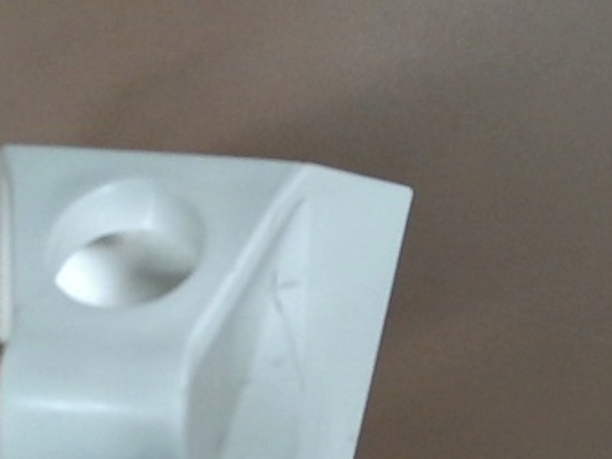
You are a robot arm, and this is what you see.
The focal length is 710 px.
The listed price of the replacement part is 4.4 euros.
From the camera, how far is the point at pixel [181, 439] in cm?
9.7

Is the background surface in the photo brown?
Yes, it is brown.

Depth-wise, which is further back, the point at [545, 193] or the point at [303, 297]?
point at [545, 193]

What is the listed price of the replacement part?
4.4 euros

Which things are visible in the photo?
A pale, smooth moulded object with a round opening is visible against a plain brown surface.

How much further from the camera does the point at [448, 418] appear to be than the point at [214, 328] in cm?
32.0

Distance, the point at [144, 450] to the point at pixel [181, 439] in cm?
0.5

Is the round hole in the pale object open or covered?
It is open.

